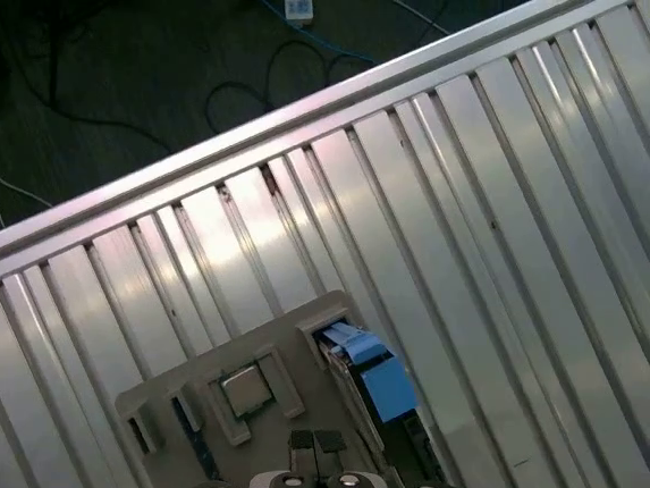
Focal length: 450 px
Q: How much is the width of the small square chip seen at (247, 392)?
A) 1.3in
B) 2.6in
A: A
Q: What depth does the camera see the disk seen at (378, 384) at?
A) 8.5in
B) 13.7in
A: A
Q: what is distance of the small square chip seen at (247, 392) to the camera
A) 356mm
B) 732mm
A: A
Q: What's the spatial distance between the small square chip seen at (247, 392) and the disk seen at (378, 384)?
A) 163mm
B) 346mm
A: A
